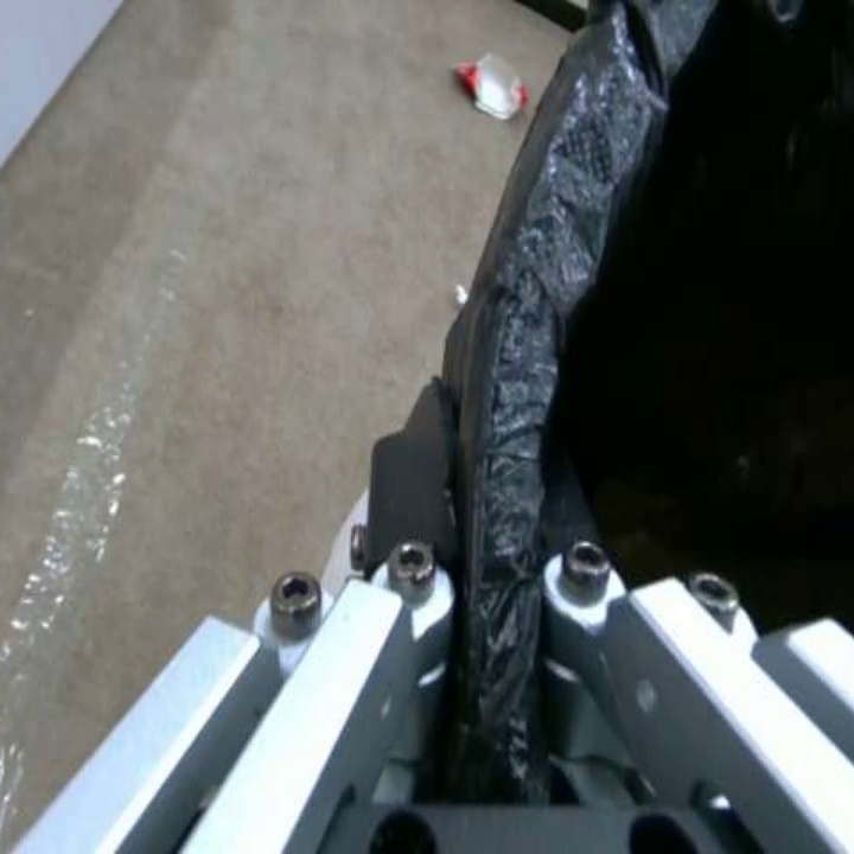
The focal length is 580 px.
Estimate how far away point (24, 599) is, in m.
0.47
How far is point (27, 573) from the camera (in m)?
0.48
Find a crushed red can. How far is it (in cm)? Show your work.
Position in the image: (489, 78)
Edges: (474, 97), (515, 72)
Apparent size = sqrt((515 - 474)^2 + (97 - 72)^2) = 48 px
Actual size ≈ 9.8 cm
Distance = focal length * actual size / apparent size = 580 * 9.8 / 48 = 118.4 cm
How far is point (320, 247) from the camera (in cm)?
80.4
